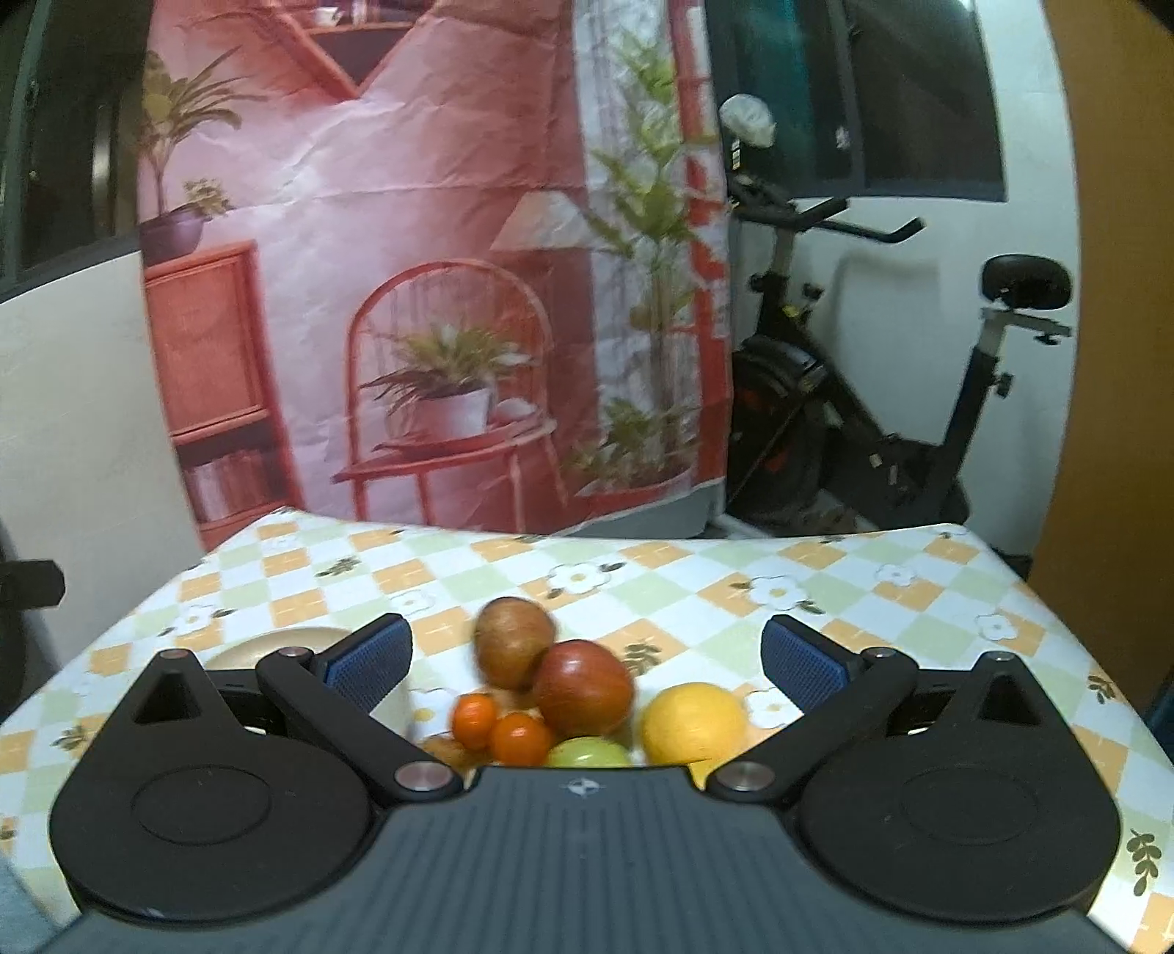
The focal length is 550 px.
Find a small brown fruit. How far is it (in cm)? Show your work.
Position in the image: (511, 630)
Edges: (488, 680), (531, 601)
Span in pixels = sqrt((531 - 488)^2 + (680 - 601)^2) = 90 px
Actual span: about 6.1 cm
Distance = focal length * actual span / span in pixels = 550 * 6.1 / 90 = 37.3 cm
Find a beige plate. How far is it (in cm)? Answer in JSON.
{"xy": [242, 650], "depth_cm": 35.7}
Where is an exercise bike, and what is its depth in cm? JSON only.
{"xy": [805, 435], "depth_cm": 129.3}
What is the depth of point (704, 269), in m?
1.22
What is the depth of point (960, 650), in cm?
33.6
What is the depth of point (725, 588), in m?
0.47
